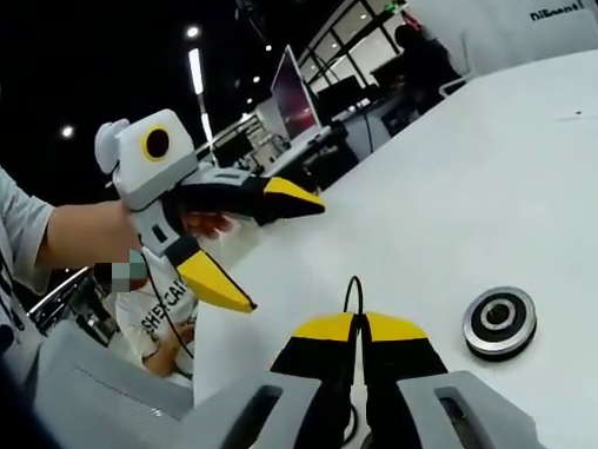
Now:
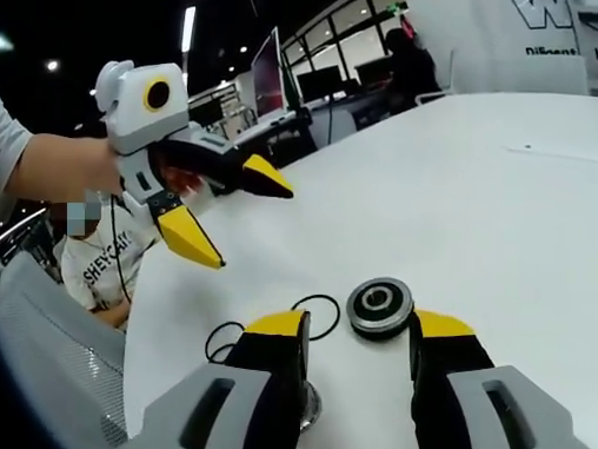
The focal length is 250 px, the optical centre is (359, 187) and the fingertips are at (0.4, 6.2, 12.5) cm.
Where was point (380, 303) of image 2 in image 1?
[503, 320]
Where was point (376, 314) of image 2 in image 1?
[499, 333]
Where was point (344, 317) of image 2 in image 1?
[459, 339]
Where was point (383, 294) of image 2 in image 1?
[504, 308]
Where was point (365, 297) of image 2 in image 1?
[484, 314]
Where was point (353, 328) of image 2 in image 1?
[472, 351]
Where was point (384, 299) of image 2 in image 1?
[506, 315]
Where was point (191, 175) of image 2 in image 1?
[215, 215]
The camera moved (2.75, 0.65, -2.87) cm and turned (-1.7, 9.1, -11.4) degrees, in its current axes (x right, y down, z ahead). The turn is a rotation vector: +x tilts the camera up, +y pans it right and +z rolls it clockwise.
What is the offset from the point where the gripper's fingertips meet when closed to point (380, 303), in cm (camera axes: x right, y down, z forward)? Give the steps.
Same point in image 1: (503, 320)
Lens distortion: too large to triangulate
Estimated depth ≈ 14.0 cm
Right of the camera ≈ 1.3 cm
Down from the camera ≈ 7.0 cm
Offset = (right, down, depth) - fingertips = (1.3, 7.0, 14.0) - (0.4, 6.2, 12.5) = (0.9, 0.8, 1.5) cm
Between the fingers? maybe
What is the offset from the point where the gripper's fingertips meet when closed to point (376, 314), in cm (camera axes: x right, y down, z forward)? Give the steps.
Same point in image 1: (499, 333)
Lens distortion: too large to triangulate
Estimated depth ≈ 13.6 cm
Right of the camera ≈ 1.0 cm
Down from the camera ≈ 7.6 cm
Offset = (right, down, depth) - fingertips = (1.0, 7.6, 13.6) - (0.4, 6.2, 12.5) = (0.6, 1.4, 1.1) cm
Between the fingers? maybe
